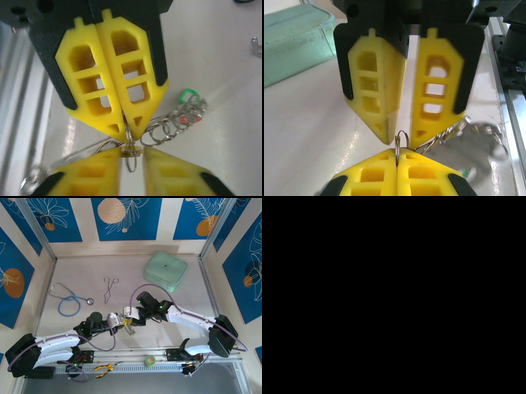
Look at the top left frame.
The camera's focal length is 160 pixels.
The keys near column 188, row 107 are positioned to the gripper's right.
The forward offset of the keys near column 188, row 107 from the gripper's fingertips along the gripper's pointing direction is 117 mm.
